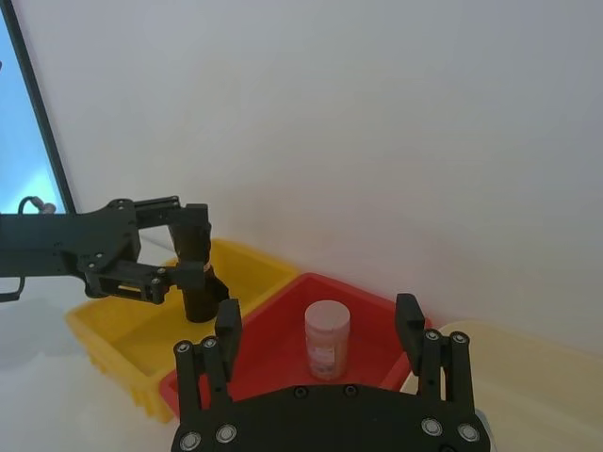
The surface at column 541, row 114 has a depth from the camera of 12.2 inches.
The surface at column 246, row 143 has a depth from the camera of 20.1 inches.
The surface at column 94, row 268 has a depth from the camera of 11.4 inches.
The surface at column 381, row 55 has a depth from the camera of 14.4 inches.
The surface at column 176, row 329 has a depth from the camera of 20.0 inches.
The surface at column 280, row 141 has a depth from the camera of 18.7 inches.
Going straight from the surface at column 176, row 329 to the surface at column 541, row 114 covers 19.1 inches.
